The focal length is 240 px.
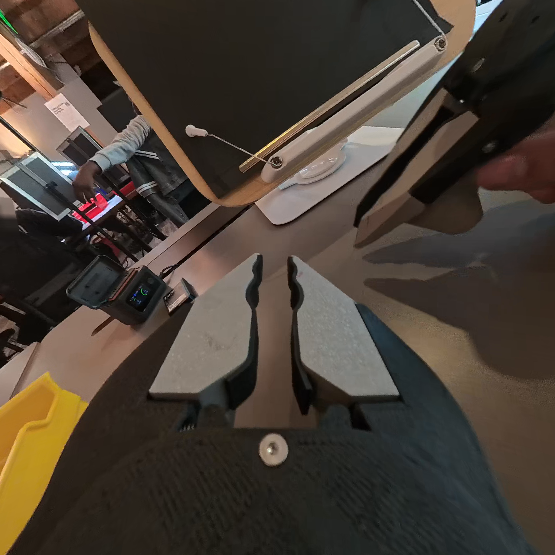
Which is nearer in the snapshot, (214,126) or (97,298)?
(214,126)

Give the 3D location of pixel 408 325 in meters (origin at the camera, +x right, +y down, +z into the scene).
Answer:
(0.089, 0.033, 0.166)

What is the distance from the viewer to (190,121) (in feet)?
0.781

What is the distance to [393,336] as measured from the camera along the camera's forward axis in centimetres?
8.1

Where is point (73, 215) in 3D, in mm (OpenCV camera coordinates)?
(-1626, -488, 1933)

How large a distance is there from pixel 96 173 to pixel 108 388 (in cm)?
152.2

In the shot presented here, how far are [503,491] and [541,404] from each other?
43 mm

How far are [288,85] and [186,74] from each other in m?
0.098

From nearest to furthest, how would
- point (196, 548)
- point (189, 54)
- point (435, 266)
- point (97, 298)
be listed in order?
point (196, 548) < point (435, 266) < point (189, 54) < point (97, 298)

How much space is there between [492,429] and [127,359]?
15.9 centimetres

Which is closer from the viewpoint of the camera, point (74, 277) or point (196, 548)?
point (196, 548)

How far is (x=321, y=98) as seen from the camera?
0.243 metres

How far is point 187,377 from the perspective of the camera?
2.66 inches

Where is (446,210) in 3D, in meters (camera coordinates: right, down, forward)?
(0.106, -0.041, 0.154)

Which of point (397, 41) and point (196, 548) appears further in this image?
point (397, 41)

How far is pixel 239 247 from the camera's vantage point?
35.9 centimetres

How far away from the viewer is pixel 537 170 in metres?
0.123

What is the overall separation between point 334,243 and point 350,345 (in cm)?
19.5

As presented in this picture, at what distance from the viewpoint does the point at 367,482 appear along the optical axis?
0.045 m

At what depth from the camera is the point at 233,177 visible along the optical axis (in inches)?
9.68

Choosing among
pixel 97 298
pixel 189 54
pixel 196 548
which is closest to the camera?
pixel 196 548

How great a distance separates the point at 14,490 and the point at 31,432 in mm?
26

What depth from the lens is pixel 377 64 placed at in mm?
244
